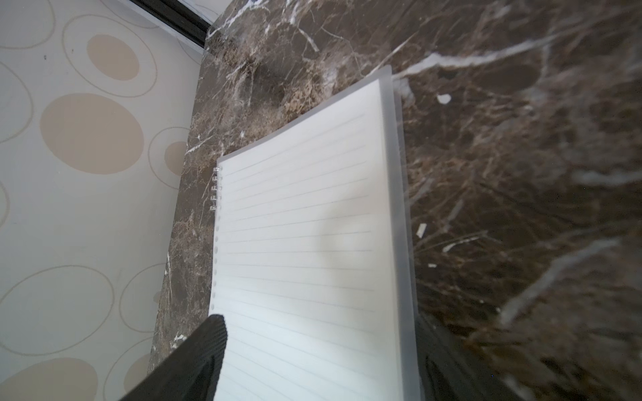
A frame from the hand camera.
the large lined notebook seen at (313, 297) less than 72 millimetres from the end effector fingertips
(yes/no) Yes
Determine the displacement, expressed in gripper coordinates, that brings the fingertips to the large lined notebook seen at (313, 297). Left: 3 millimetres / down: 22 millimetres / forward: 34 millimetres
